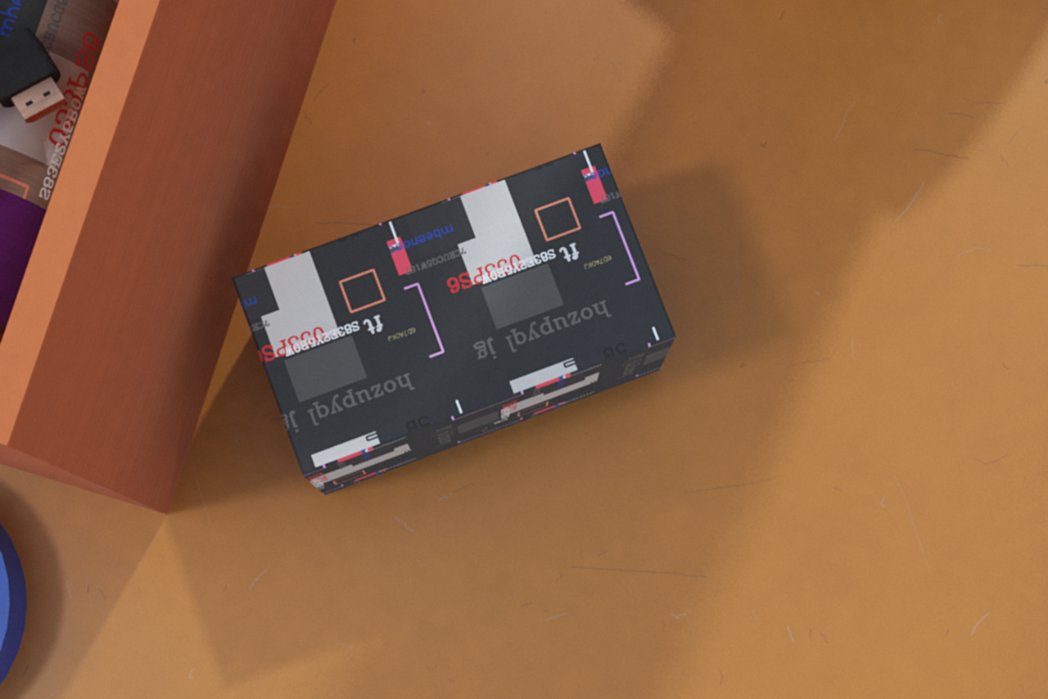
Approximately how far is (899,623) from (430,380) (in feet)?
0.611

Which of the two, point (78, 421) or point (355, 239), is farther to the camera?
point (355, 239)

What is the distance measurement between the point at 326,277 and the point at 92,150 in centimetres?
15.1

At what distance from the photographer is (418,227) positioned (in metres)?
0.626

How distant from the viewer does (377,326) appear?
0.621 meters

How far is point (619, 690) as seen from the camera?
67.9 cm

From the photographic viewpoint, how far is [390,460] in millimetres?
660

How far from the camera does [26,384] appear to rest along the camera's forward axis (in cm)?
47.2

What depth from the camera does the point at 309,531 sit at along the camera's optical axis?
0.686m

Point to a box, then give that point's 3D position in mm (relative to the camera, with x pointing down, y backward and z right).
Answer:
(456, 320), at (-9, -622, -21)

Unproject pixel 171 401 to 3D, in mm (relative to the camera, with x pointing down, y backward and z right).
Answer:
(16, -639, -110)

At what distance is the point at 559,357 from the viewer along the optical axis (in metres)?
0.620

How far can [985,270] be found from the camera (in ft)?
2.301

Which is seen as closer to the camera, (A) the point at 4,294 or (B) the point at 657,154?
(A) the point at 4,294

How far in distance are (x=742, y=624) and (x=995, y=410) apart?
113 mm

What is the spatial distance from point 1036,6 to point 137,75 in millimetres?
361

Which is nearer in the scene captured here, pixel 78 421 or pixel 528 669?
pixel 78 421

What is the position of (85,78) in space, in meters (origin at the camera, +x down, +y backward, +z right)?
(-0.088, -0.663, -0.143)
